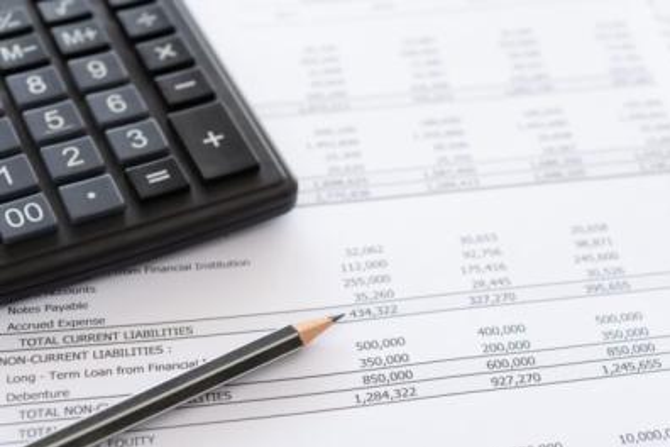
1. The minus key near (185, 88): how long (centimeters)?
1.4 centimetres
